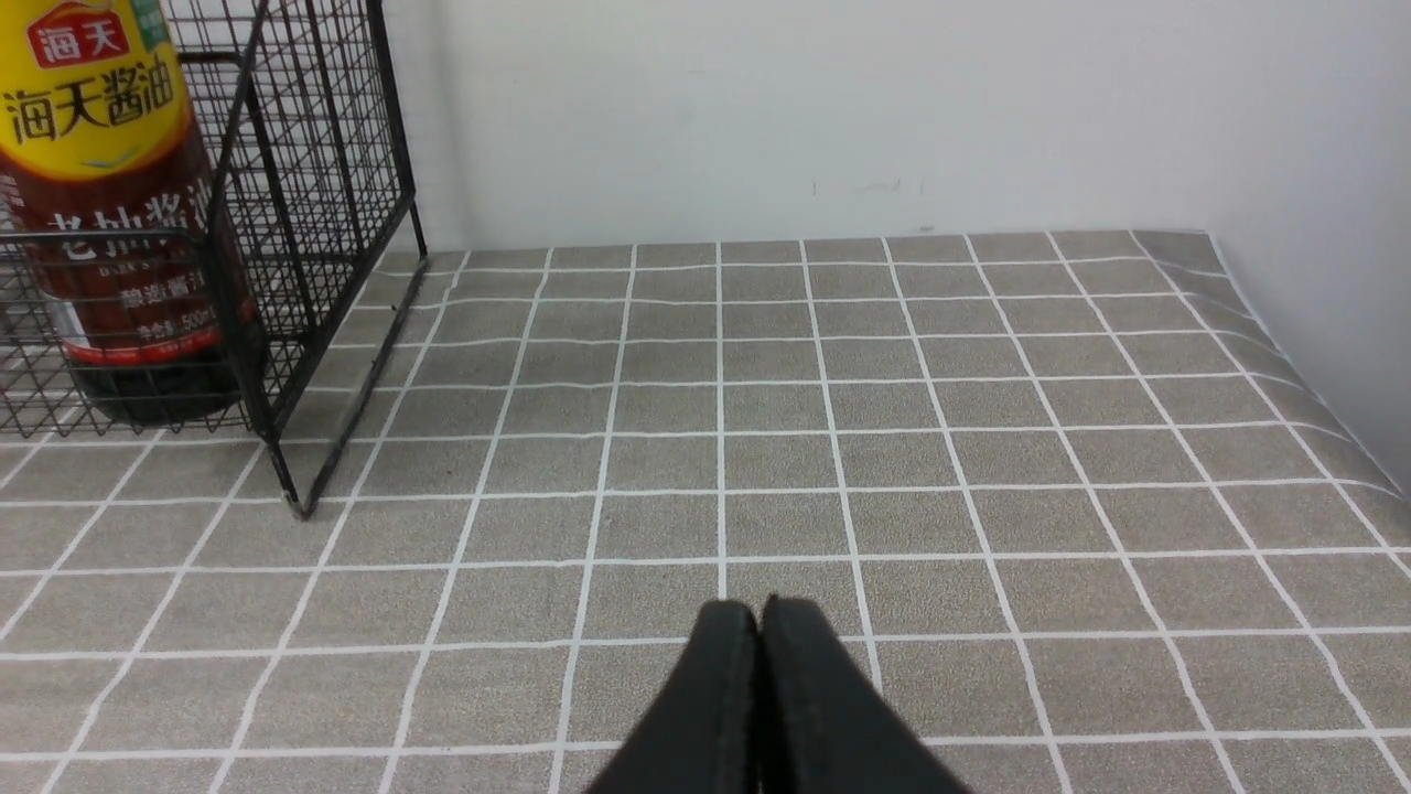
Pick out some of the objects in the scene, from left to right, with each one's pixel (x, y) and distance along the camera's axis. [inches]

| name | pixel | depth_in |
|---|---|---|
| black wire mesh rack | [11, 237] | 12.0 |
| soy sauce bottle | [99, 130] | 11.8 |

